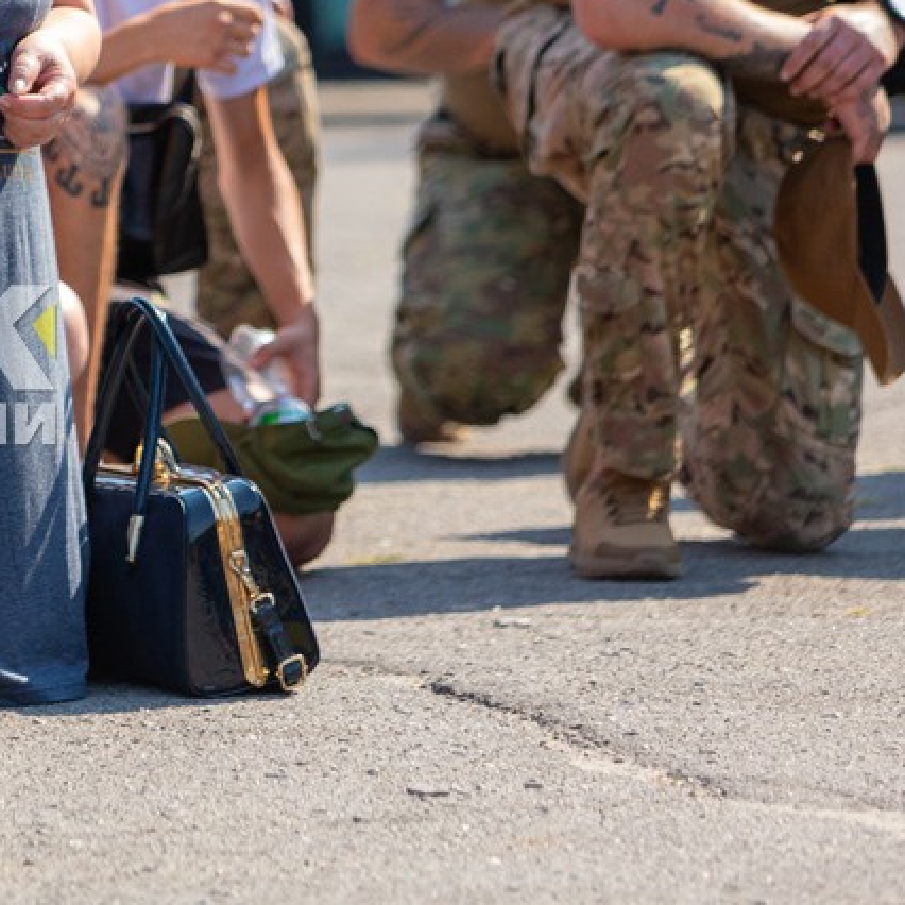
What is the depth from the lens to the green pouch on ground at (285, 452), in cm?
1175.0
